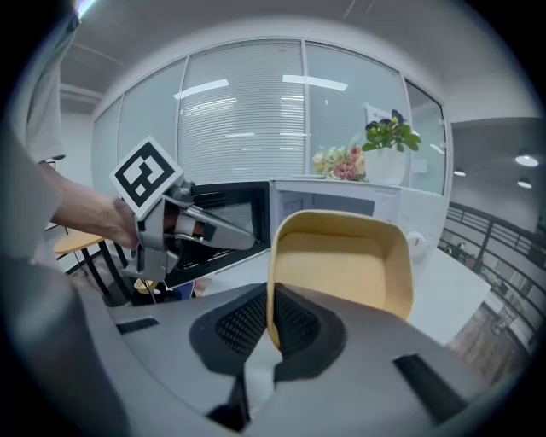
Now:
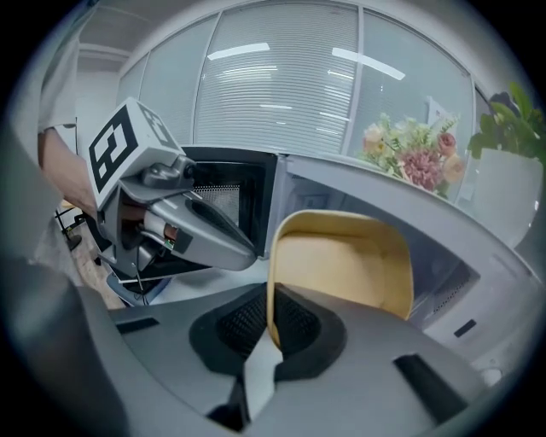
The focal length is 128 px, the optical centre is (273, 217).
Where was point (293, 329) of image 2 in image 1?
on the gripper
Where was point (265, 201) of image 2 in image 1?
[267, 209]
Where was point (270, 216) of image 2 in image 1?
[270, 218]
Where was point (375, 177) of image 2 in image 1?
[317, 182]
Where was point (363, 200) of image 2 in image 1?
[315, 192]
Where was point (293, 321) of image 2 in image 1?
on the gripper
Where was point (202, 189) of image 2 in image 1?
[231, 207]
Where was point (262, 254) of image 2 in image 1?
[270, 247]
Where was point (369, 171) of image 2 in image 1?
[314, 180]
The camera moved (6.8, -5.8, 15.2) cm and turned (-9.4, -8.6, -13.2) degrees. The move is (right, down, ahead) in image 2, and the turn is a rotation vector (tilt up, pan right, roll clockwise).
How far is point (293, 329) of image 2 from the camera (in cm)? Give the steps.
Match in image 1: it moves with the camera, so can't triangulate
Estimated depth ≈ 7.2 cm
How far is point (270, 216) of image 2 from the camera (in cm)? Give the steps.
Match in image 1: (270, 218)
Lens distortion: small
Corrected for the turn = (270, 218) rotated by (9.4, 8.6, 13.2) degrees = (292, 198)
Parallax in x = 292 - 270 = 22 px
Pixels from centre = 292 - 273 = 19 px
Depth = (focal length · move right - pixels from centre · move ahead) / parallax = (128 · 6.8 - 19 · 15.2) / 22 = (870.4 - 288.8) / 22 = 581.6 / 22 = 26.4 cm
